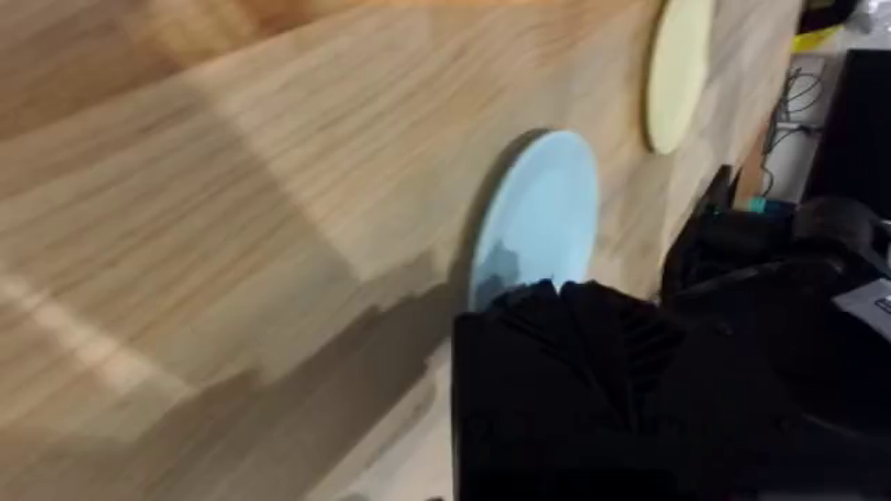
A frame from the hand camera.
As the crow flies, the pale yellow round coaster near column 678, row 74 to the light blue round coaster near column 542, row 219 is 19.0 centimetres.
